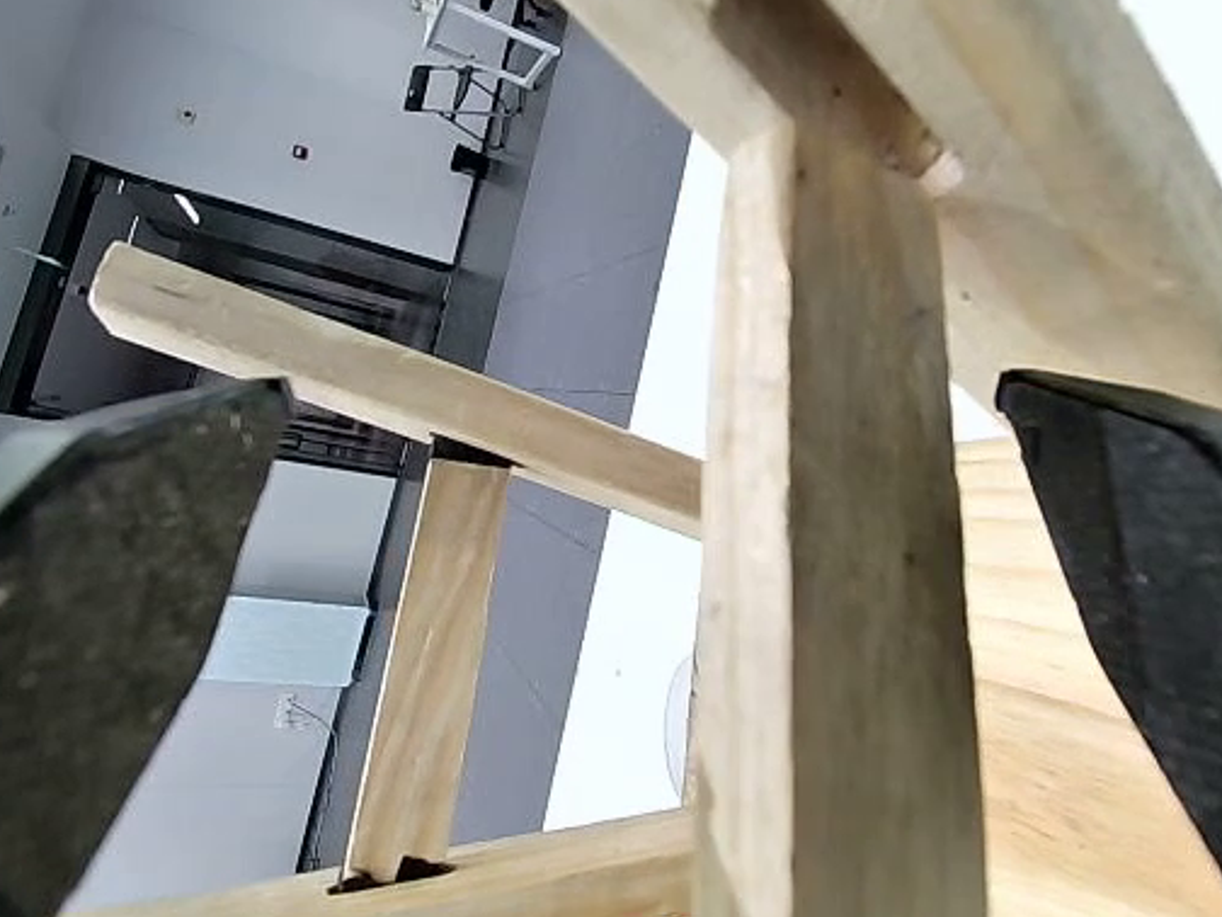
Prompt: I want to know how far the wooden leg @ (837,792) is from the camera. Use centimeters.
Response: Around 6.2 cm.

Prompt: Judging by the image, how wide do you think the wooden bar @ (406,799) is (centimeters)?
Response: Around 2.2 cm.

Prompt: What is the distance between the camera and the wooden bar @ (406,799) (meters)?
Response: Around 0.178 m.

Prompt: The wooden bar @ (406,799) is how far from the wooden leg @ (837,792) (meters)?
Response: Around 0.157 m.

